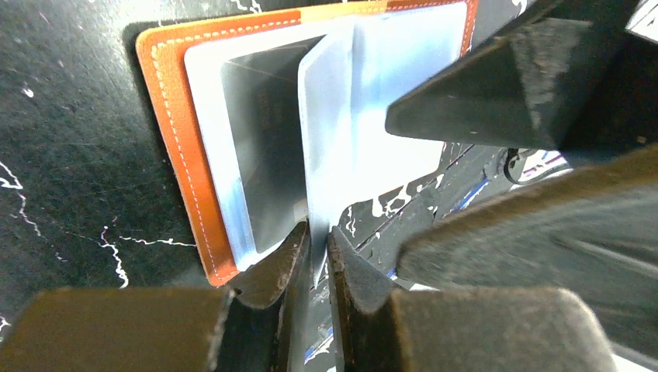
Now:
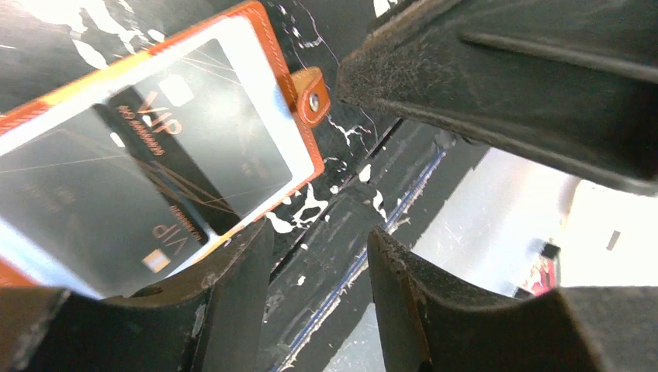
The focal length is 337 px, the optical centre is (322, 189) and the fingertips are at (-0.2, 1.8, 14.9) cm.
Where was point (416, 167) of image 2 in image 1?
[464, 188]
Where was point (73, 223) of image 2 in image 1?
[270, 146]
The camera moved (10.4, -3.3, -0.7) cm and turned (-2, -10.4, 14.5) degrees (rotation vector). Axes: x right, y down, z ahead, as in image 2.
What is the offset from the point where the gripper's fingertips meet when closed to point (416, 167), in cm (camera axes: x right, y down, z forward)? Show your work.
Same point in image 1: (464, 188)
Lens distortion: small
With the camera's turn undone = (464, 188) rotated by (2, 10.4, -14.5) degrees = (536, 128)
Parallax in x = 536 - 416 = 120 px
Pixels from centre = 536 - 322 = 214 px
Depth = (focal length * move right - pixels from centre * move ahead) / parallax = (337 * 10.4 - 214 * (-0.7)) / 120 = (3504.8 - (-149.8)) / 120 = 3654.6 / 120 = 30.5 cm
Right of the camera = (x - centre x) * depth / focal length = (416 - 322) * 30.5 / 337 = 8.5 cm
Down from the camera = (y - centre y) * depth / focal length = (167 - 189) * 30.5 / 337 = -2.0 cm
Offset = (right, down, depth) - fingertips = (8.5, -2.0, 30.5) - (-0.2, 1.8, 14.9) = (8.7, -3.8, 15.6) cm
Between the fingers? no
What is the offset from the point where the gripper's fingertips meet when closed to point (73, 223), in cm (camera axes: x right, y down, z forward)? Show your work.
Same point in image 1: (270, 146)
Lens distortion: small
With the camera's turn undone = (270, 146) rotated by (2, 10.4, -14.5) degrees = (320, 141)
Parallax in x = 320 - 73 = 247 px
Pixels from centre = 320 - 322 = -2 px
Depth = (focal length * move right - pixels from centre * move ahead) / parallax = (337 * 10.4 - (-2) * (-0.7)) / 247 = (3504.8 - 1.4) / 247 = 3503.4 / 247 = 14.2 cm
Right of the camera ~ -10.7 cm
Down from the camera ~ 1.5 cm
Offset = (right, down, depth) - fingertips = (-10.7, 1.5, 14.2) - (-0.2, 1.8, 14.9) = (-10.5, -0.3, -0.7) cm
Between the fingers? no
